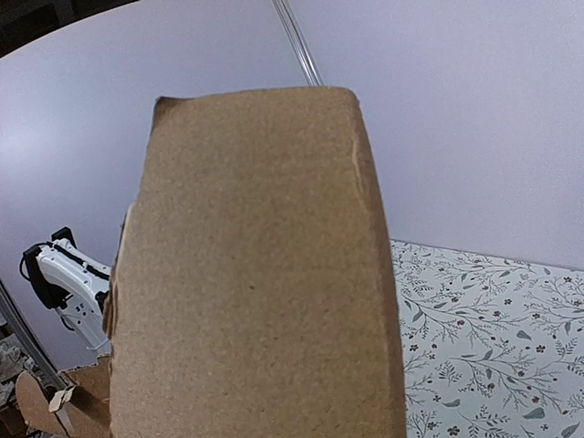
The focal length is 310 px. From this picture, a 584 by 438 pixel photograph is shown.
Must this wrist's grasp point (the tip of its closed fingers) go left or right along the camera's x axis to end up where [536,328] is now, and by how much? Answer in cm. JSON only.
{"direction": "right", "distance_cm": 42.2}

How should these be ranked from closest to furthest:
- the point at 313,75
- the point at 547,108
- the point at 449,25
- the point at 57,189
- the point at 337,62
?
the point at 547,108 → the point at 449,25 → the point at 57,189 → the point at 337,62 → the point at 313,75

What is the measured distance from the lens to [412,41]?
57.1cm

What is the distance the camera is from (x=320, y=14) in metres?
0.73

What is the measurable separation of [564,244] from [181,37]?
1.02 meters

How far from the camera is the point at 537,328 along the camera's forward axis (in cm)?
40.2

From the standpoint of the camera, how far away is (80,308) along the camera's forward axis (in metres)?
0.42

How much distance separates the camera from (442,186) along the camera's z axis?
0.70 m

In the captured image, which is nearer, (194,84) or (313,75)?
(194,84)

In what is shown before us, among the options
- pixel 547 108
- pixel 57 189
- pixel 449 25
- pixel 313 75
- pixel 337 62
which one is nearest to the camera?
pixel 547 108

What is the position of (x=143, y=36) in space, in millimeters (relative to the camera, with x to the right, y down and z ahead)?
(-378, -455, 634)

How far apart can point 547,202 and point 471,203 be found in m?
0.19

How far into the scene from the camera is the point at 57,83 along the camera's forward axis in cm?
54.4

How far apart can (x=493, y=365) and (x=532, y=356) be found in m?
0.07

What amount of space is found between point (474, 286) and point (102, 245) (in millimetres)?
851

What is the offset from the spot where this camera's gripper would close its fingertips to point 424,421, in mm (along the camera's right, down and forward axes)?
(193, 249, 271)

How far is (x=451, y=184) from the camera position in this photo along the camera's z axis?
679 millimetres

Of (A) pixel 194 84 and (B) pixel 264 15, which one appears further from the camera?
(B) pixel 264 15

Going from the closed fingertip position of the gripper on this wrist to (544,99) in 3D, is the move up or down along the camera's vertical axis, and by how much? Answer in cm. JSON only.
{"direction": "up", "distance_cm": 26.1}

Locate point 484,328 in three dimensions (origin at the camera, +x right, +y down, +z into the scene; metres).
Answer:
(0.350, 0.203, 0.473)

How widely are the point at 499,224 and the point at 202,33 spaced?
34.71 inches

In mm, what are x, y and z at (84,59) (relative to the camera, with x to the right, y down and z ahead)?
(-505, -380, 568)

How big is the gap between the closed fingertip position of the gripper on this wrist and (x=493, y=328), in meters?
0.54

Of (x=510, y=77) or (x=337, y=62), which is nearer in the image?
(x=510, y=77)

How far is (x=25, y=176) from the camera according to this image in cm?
52.9

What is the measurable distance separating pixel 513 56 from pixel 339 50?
467 millimetres

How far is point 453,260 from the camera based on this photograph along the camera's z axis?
70.6 centimetres
